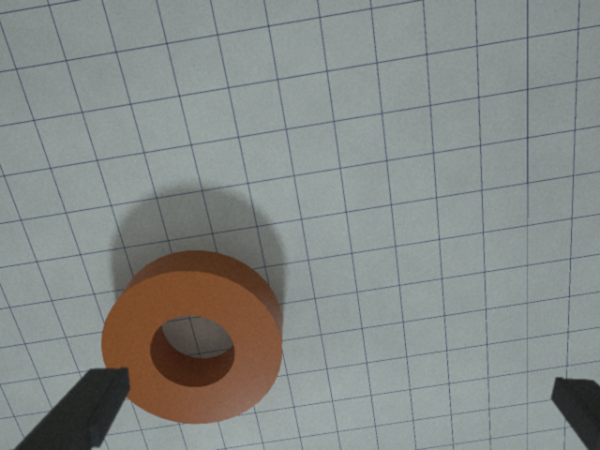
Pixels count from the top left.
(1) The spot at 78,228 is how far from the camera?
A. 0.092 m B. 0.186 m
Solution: B
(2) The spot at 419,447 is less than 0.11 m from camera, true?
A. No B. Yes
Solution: A
